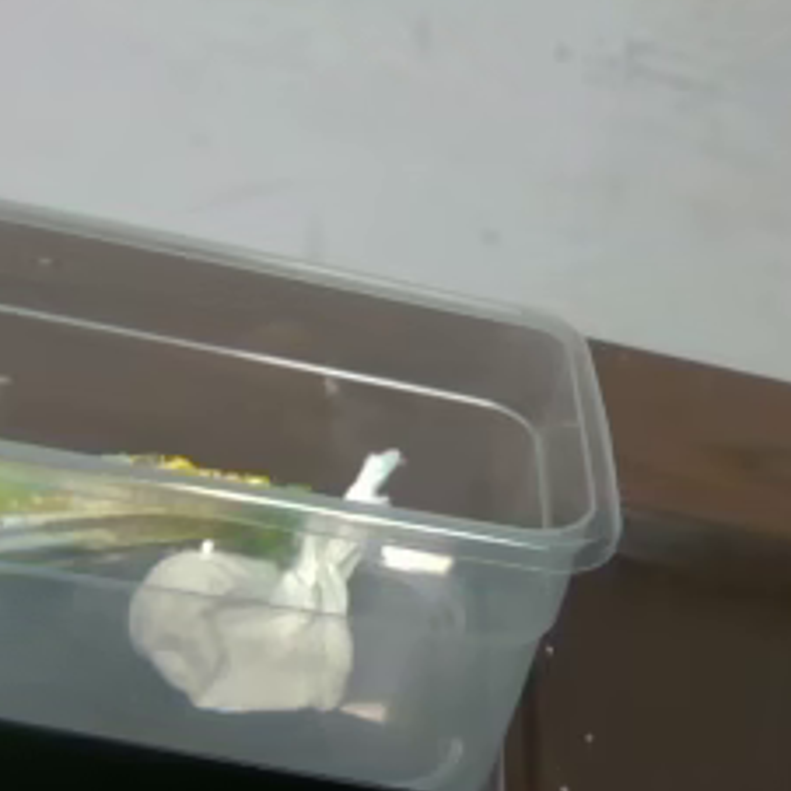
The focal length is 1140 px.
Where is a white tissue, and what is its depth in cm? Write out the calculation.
Position in the image: (236, 621)
Endpoints: (130, 628), (344, 620)
Size in the image = √((344 − 130)² + (628 − 620)²) = 214 px
True size ≈ 5.0 cm
Distance = focal length × true size ÷ size in the image = 1140 × 5.0 ÷ 214 = 26.6 cm
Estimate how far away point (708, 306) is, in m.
0.623
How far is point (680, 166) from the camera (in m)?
0.583
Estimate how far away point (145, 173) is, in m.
0.579
